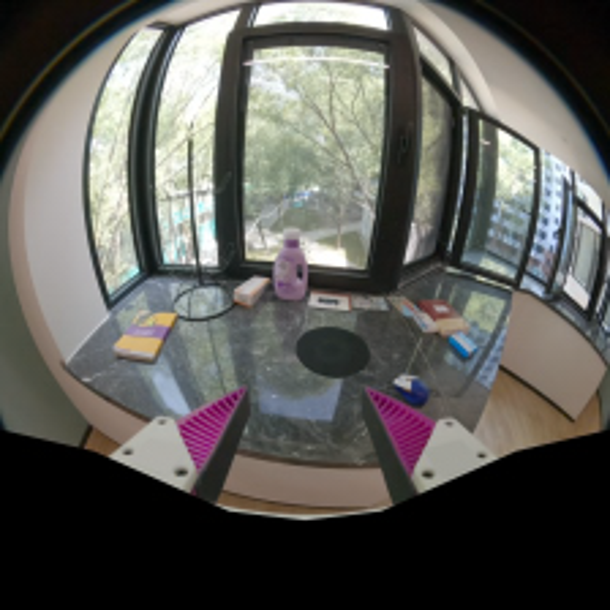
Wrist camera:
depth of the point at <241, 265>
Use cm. I'd say 99.0 centimetres.
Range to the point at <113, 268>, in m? Approximately 0.791 metres.
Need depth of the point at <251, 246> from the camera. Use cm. Looks like 99.6 centimetres.
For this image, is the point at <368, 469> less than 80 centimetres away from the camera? yes
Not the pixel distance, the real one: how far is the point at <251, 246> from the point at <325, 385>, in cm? Around 67.9 centimetres.
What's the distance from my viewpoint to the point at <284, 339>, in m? Its depth is about 0.727 metres.
